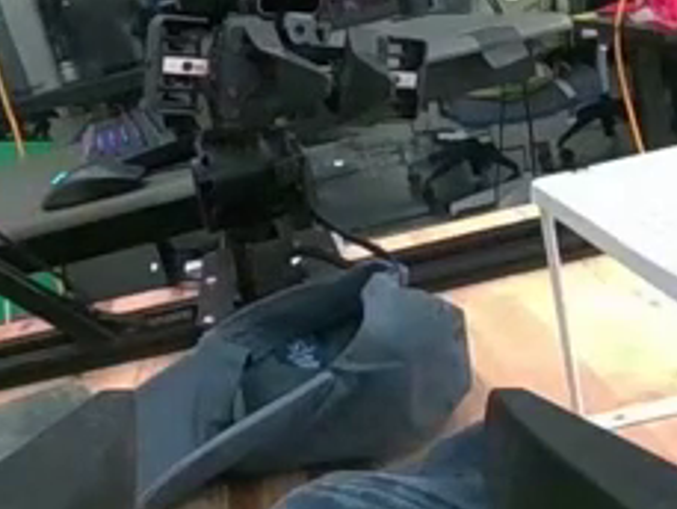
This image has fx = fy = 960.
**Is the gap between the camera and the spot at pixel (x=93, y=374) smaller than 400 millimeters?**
No

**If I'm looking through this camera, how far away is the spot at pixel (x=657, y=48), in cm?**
Around 247.3 centimeters

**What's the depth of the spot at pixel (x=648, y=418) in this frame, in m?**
Around 0.520 meters

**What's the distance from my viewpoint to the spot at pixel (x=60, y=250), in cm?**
Around 107.0 centimeters

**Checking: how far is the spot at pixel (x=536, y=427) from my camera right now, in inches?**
Around 3.7 inches

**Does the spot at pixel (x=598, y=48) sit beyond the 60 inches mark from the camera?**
Yes

